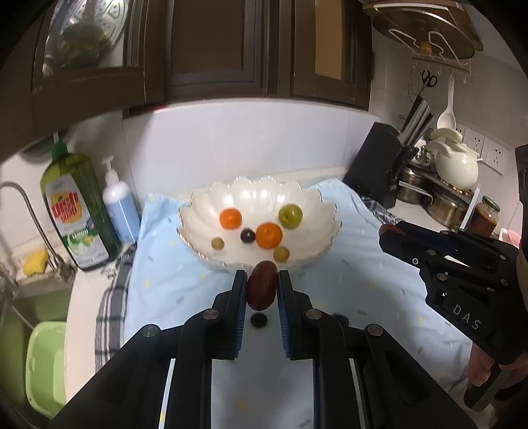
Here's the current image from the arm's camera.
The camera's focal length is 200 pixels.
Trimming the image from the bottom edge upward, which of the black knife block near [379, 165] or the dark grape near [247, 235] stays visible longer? the black knife block
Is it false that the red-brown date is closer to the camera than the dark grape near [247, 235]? no
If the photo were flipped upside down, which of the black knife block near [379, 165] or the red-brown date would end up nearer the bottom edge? the black knife block
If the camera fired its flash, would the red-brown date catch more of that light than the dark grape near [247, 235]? yes
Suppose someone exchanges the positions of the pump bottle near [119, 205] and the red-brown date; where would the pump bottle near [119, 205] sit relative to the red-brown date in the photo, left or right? right
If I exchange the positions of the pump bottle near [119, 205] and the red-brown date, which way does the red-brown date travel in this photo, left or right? left
